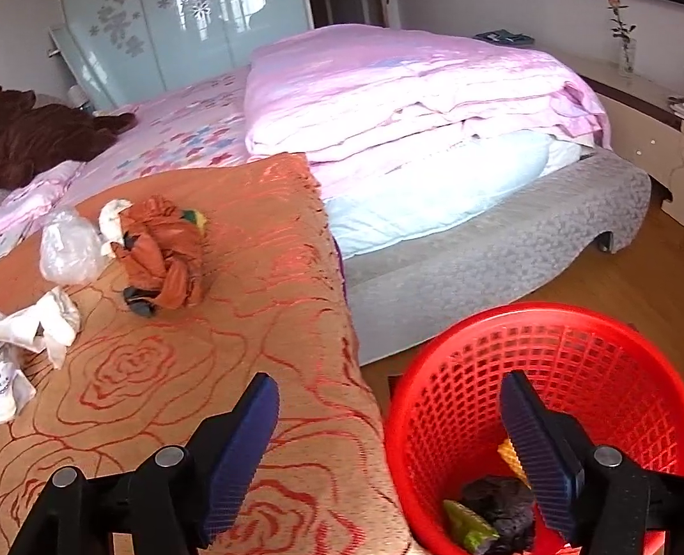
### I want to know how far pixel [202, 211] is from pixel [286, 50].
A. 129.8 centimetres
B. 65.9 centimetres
A

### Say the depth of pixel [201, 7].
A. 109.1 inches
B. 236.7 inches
A

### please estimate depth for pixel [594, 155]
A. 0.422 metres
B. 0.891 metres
B

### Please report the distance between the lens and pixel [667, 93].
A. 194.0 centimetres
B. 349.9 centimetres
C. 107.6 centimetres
C

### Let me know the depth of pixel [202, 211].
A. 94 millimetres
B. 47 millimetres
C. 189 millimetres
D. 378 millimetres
D

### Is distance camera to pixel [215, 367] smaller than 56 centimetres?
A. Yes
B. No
A

